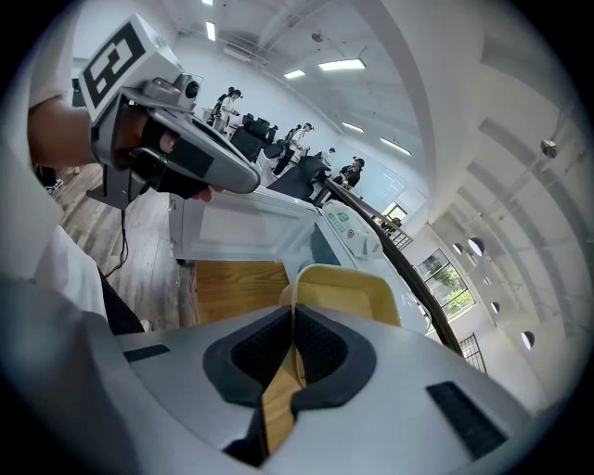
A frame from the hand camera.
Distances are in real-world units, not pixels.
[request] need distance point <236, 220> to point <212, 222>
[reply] Measured point to point, point <236, 220> and point <212, 222> are 5.6 centimetres apart.
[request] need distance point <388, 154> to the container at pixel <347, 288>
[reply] Measured point to point, point <388, 154> and the container at pixel <347, 288> are 579.9 centimetres apart.
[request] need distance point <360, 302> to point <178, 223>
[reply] Measured point to point, point <360, 302> and point <178, 223> are 36.4 centimetres apart.
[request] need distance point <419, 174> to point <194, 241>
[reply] Measured point to point, point <419, 174> and point <194, 241> are 572.1 centimetres apart.
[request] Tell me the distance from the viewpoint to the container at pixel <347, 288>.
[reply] The container at pixel <347, 288> has a depth from the camera of 16.6 centimetres.
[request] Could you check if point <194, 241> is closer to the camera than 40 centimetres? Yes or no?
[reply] Yes
